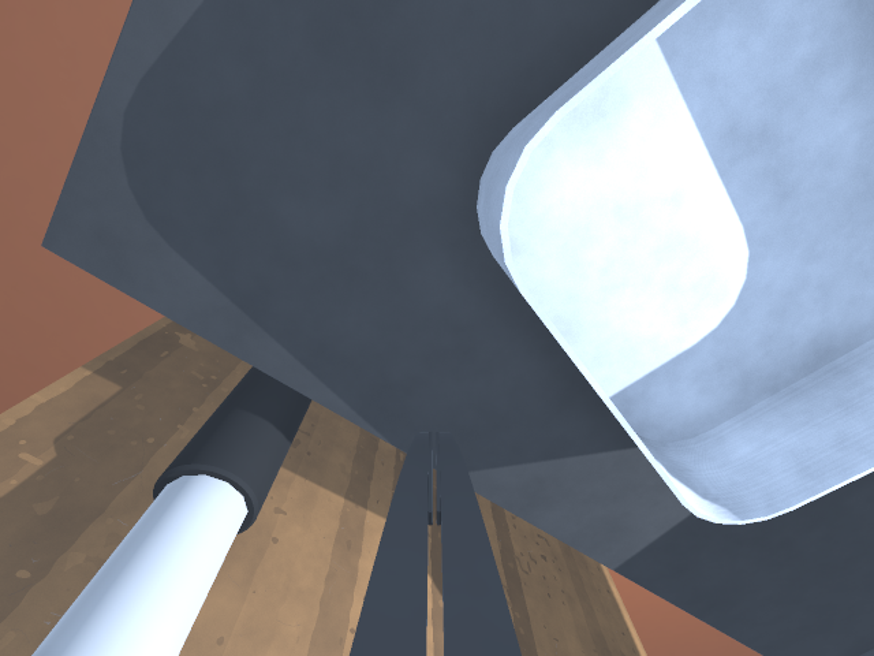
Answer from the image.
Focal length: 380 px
Q: fingertip offset to the bin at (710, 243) in gripper frame (centimeters)?
=> right: 19.9 / up: 3.0 / forward: 17.2
How far away along the pointing direction is pixel (583, 390) from the gripper fingertips (centimeters)? Digits only.
=> 17.4
What translation of the gripper, in its own frame, lands the fingertips on pixel (684, 118) (centimeters)?
=> right: 15.9 / up: 10.9 / forward: 17.0
